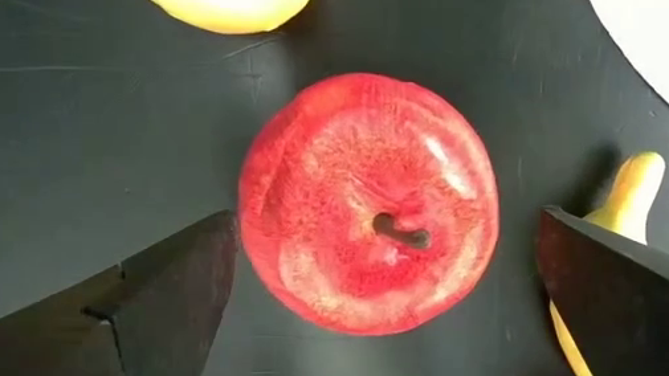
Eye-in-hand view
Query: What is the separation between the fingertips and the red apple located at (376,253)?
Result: The distance separating the red apple located at (376,253) from the fingertips is 12 millimeters.
